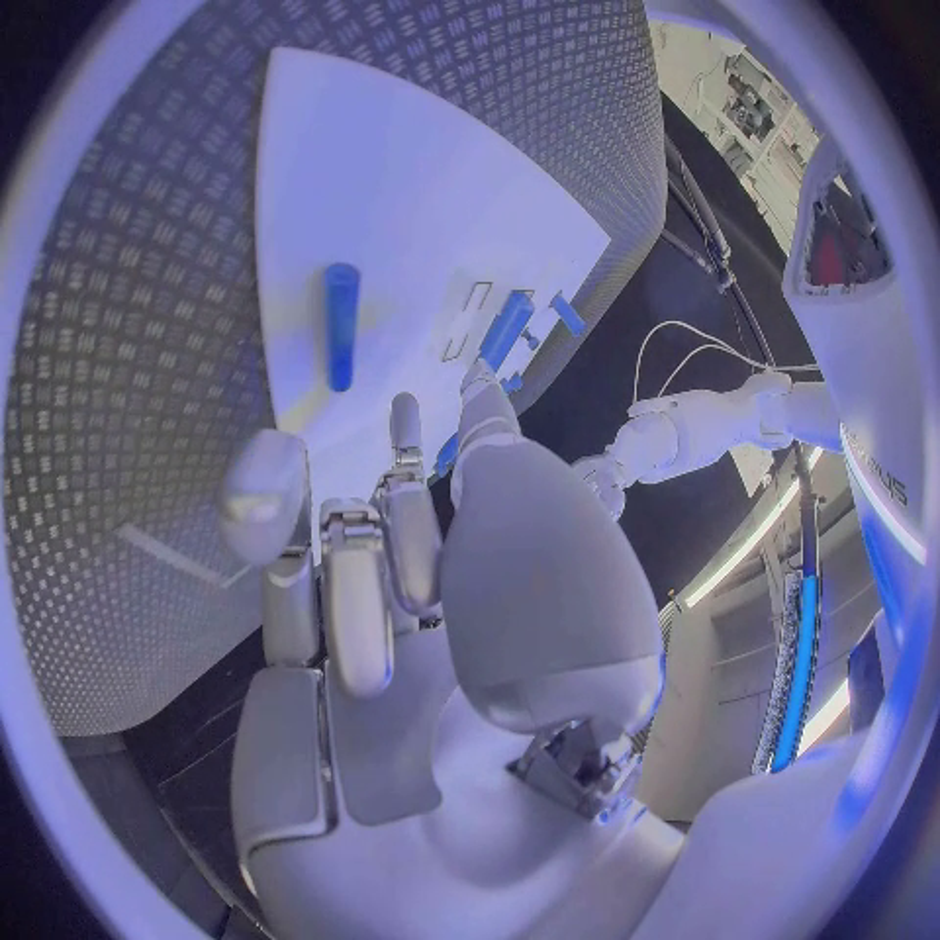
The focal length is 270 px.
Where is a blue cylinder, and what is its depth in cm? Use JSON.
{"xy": [343, 326], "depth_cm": 9.3}
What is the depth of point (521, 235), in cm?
15.2
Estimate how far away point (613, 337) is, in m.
0.663
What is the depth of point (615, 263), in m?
0.355
